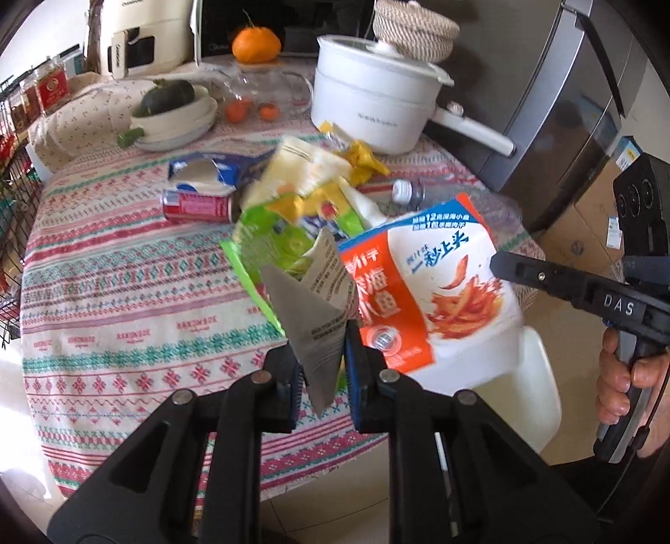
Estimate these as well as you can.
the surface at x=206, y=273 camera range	241 millimeters
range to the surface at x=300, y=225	233 millimeters
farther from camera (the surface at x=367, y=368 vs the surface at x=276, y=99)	The surface at x=276, y=99
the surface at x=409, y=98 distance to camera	310 millimeters
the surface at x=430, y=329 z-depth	158 millimeters
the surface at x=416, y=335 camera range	160 millimeters
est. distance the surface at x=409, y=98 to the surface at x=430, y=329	332 millimeters
